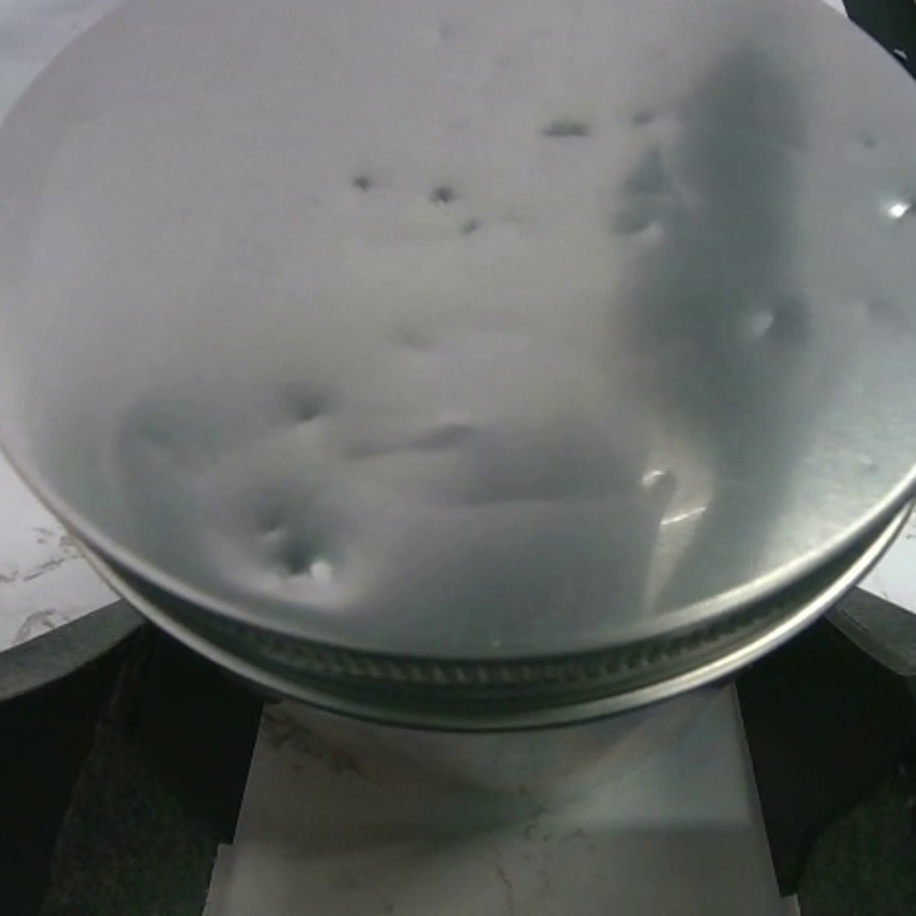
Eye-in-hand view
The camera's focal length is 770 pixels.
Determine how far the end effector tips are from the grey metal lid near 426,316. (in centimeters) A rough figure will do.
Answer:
9 centimetres
